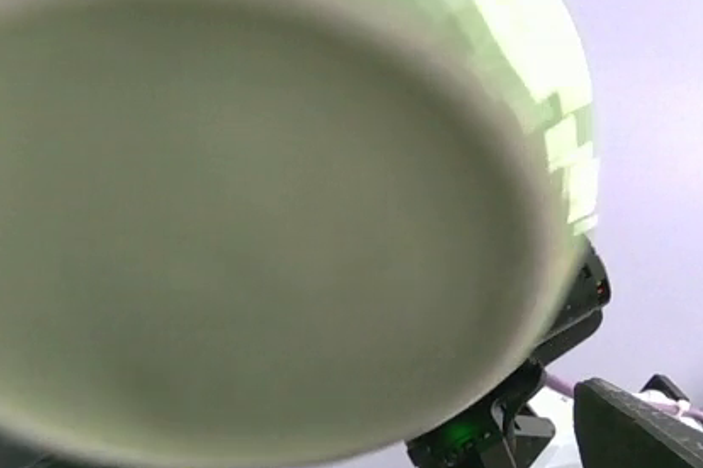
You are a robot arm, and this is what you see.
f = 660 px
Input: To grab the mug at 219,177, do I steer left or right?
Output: Left.
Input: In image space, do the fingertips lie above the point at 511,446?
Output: Yes.
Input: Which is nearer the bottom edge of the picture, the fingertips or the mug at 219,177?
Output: The fingertips.
